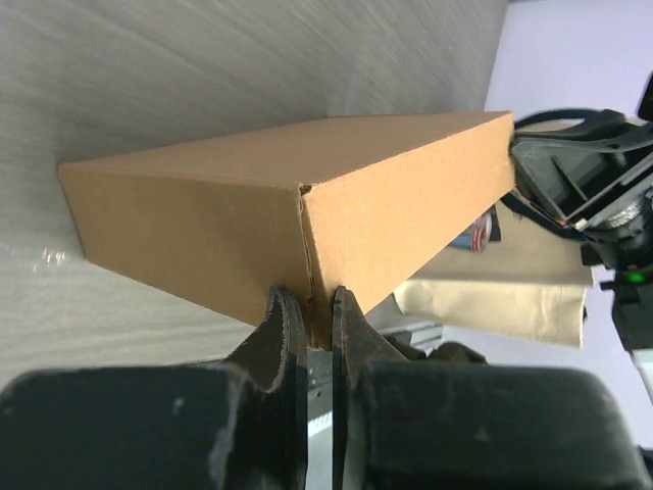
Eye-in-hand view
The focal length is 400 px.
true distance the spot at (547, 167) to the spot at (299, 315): 28 centimetres
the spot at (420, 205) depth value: 19 centimetres
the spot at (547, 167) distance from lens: 31 centimetres
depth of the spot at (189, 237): 17 centimetres
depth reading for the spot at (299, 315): 11 centimetres
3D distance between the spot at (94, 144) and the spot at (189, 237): 12 centimetres
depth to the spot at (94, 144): 24 centimetres
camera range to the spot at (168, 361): 32 centimetres
